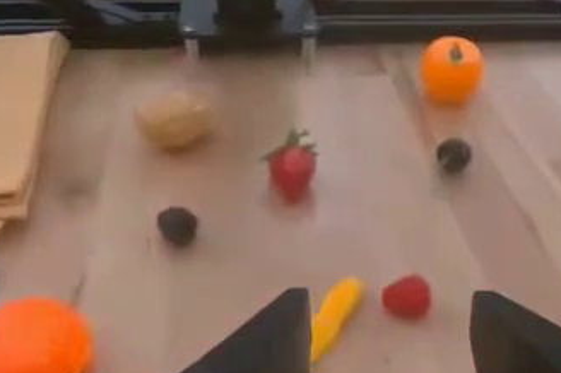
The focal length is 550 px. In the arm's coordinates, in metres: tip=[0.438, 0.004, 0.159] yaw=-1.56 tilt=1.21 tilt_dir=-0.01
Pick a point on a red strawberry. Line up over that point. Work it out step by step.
Red strawberry: at (407, 295)
Spot straight below the gripper: below the picture
Gap right in the picture ≈ 0.041 m
Gap up in the picture ≈ 0.140 m
Picture right, in the arm's axes = (cos(yaw), sin(yaw)) = (cos(-1.56), sin(-1.56)) = (0.011, -1.000)
Picture up, in the arm's axes = (-sin(yaw), cos(yaw)) = (1.000, 0.011)
Move = gap right × picture right + gap up × picture up = 0.041 × (0.011, -1.000) + 0.140 × (1.000, 0.011) = (0.140, -0.039) m
New position = tip + move = (0.438, 0.004) + (0.140, -0.039) = (0.578, -0.035) m
Length of the move = √(0.140² + (-0.039)²) = 0.145 m
Lined up to begin with (within 0.02 m)? 0.145 ≥ 0.02, so no
